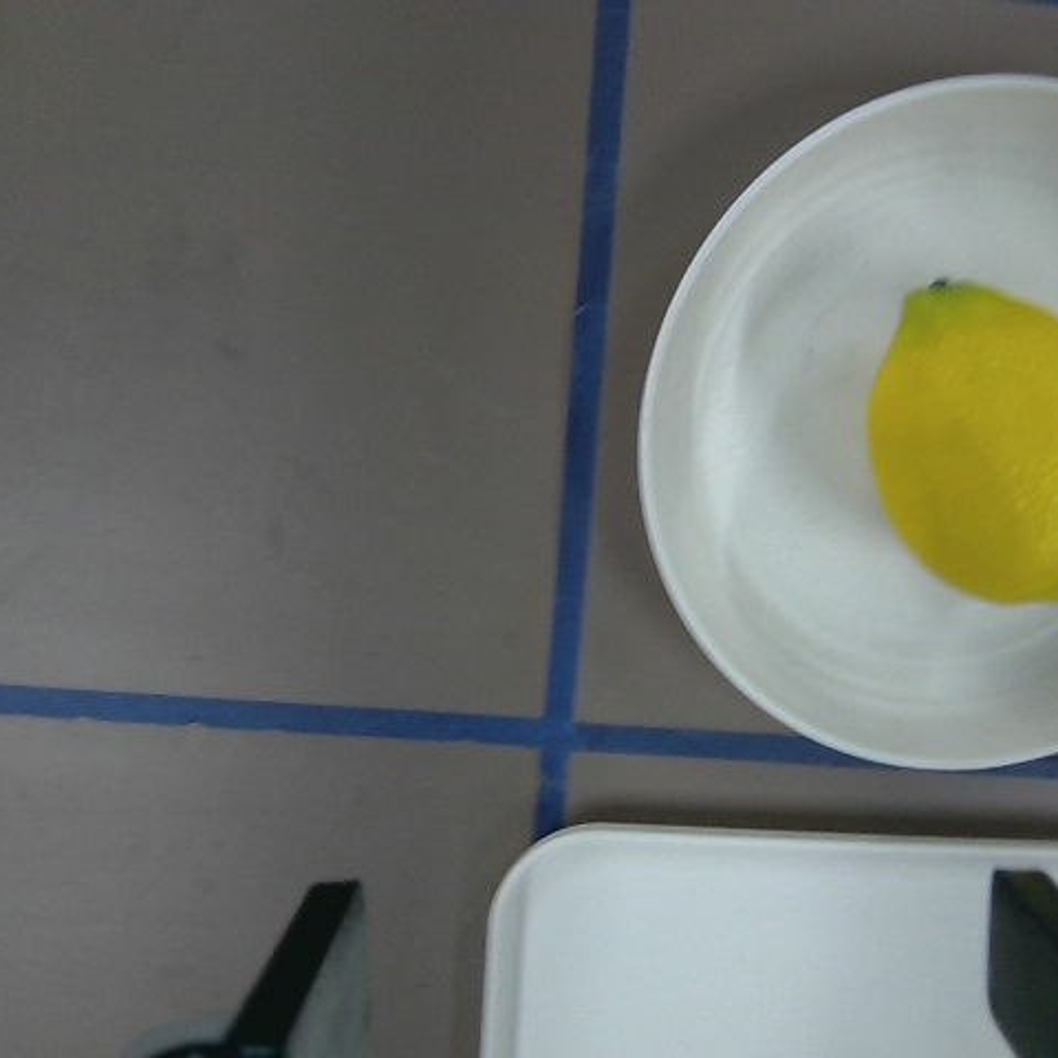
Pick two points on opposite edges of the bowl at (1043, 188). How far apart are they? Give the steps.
Actual size ≈ 20.1 cm
Edge pixels: (967, 78), (967, 768)
Apparent size = 768 − 78 = 690 px
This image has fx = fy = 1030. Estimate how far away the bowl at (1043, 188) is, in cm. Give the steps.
Distance from the camera = focal length × actual size ÷ apparent size = 1030 × 20.1 ÷ 690 = 30.0 cm
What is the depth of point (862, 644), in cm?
32.4
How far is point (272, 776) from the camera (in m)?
0.333
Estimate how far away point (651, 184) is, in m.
0.304
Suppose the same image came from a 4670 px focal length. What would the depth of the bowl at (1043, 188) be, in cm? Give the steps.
Distance from the camera = focal length × actual size ÷ apparent size = 4670 × 20.1 ÷ 690 = 136.0 cm
